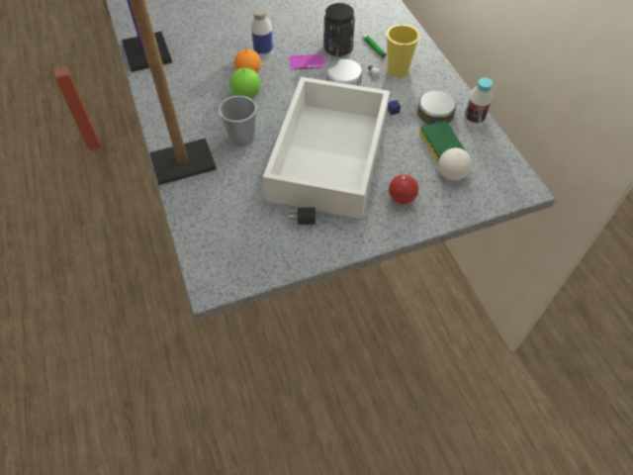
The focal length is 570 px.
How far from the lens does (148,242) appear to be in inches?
87.05

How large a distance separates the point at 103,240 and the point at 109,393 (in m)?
0.622

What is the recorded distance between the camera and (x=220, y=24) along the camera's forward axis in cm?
150.5

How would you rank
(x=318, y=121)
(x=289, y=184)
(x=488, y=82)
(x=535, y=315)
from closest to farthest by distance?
1. (x=289, y=184)
2. (x=488, y=82)
3. (x=318, y=121)
4. (x=535, y=315)

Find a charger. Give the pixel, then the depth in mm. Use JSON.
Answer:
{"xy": [305, 215], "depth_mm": 1116}

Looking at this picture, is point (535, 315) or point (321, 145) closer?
point (321, 145)

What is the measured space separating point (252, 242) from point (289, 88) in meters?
0.449

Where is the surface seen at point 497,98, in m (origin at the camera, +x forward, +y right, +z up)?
(1.596, 0.505, 0.389)

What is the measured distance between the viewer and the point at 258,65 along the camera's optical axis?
135.9cm

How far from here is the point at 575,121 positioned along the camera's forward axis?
1.323 meters

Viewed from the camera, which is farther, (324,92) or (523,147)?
(523,147)

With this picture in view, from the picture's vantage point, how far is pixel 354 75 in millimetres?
1337

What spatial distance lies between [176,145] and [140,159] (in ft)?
4.529

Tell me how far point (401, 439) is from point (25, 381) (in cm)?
124.7

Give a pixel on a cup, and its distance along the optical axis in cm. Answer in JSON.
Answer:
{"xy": [238, 112], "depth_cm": 124.9}

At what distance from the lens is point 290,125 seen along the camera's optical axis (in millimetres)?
1209

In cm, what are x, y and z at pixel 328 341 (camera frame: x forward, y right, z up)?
(197.7, 4.3, -36.1)

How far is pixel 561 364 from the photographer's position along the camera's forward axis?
1.932 meters

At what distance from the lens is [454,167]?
1152 millimetres
